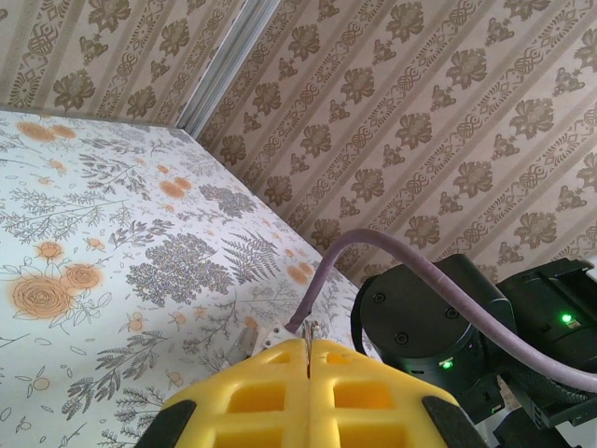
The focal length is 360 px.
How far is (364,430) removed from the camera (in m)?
0.058

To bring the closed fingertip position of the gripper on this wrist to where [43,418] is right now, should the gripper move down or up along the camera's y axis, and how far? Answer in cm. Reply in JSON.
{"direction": "down", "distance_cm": 9.2}

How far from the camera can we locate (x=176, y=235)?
1.563 ft

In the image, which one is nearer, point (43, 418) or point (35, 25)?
point (43, 418)

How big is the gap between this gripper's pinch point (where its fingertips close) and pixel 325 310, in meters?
0.485

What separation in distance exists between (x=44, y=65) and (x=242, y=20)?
1.277 feet

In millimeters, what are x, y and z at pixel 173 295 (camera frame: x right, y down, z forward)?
(-138, 76, 391)

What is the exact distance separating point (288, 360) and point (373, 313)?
12.1 cm

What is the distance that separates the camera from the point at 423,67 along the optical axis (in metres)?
0.661

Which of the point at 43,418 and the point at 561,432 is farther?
the point at 561,432

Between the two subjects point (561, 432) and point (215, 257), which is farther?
point (215, 257)

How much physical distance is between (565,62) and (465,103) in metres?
0.159

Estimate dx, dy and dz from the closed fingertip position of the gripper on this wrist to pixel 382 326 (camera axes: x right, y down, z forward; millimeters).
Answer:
(40, 18, 92)

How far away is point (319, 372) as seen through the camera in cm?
7.3

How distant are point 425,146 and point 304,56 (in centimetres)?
30.2

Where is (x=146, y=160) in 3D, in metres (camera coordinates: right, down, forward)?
(-0.248, -0.103, 0.581)

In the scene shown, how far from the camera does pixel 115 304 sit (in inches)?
13.17

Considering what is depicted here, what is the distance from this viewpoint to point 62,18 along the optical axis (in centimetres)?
47.2

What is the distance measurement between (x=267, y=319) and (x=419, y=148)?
439 mm

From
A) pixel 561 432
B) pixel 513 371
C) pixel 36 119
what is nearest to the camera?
pixel 513 371

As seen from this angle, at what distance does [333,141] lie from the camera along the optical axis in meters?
0.741

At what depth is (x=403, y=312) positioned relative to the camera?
186 millimetres

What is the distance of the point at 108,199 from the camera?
17.55 inches

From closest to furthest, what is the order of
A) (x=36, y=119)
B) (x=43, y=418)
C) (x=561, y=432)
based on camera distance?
(x=43, y=418), (x=561, y=432), (x=36, y=119)

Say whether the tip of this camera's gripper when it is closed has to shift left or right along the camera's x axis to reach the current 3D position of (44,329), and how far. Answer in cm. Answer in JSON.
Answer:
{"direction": "left", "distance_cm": 20.1}

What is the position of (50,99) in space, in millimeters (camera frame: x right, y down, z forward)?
(-374, -187, 536)

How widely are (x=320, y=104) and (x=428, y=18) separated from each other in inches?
9.65
